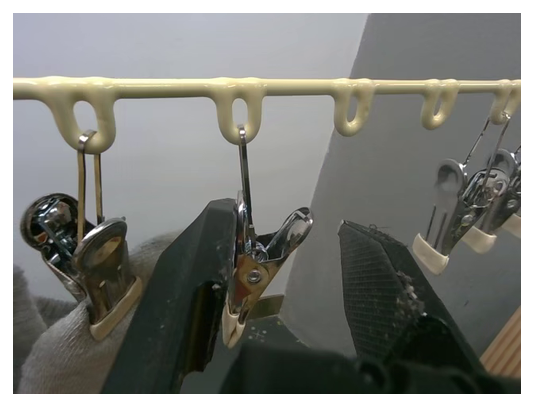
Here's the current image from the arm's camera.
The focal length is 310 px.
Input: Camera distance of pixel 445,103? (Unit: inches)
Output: 5.4
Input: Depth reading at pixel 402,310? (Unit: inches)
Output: 2.6
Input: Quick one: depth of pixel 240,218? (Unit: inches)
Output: 4.2
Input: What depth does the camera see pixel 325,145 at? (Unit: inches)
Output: 34.8
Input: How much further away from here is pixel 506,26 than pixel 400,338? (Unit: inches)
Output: 18.8
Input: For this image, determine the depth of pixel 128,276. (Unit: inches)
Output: 4.3
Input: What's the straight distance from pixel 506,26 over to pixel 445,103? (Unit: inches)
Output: 23.4
